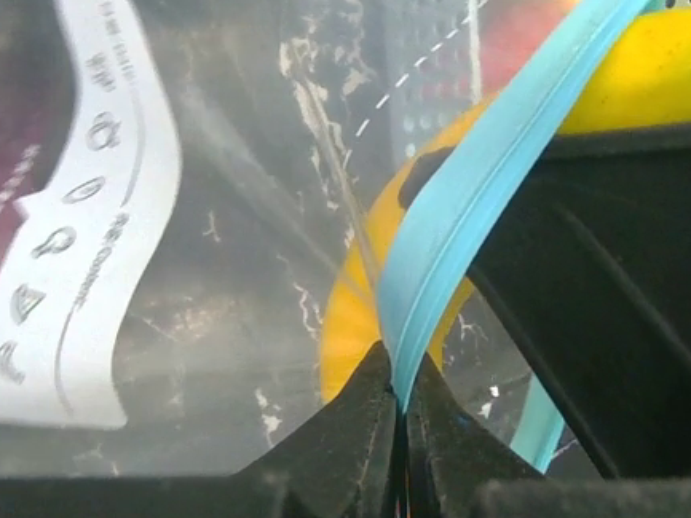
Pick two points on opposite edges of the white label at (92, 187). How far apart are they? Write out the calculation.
True size ≈ 18.9 cm
Edges: (40, 424), (132, 7)
Size in pixels = √((132 - 40)² + (424 - 7)²) = 427 px
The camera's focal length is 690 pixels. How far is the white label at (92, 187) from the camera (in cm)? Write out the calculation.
Depth = focal length × true size / size in pixels = 690 × 18.9 / 427 = 30.5 cm
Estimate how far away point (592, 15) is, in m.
0.12
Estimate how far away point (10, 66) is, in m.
0.28
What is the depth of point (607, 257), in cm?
11.6
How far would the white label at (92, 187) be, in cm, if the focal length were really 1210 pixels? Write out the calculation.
Depth = focal length × true size / size in pixels = 1210 × 18.9 / 427 = 53.6 cm
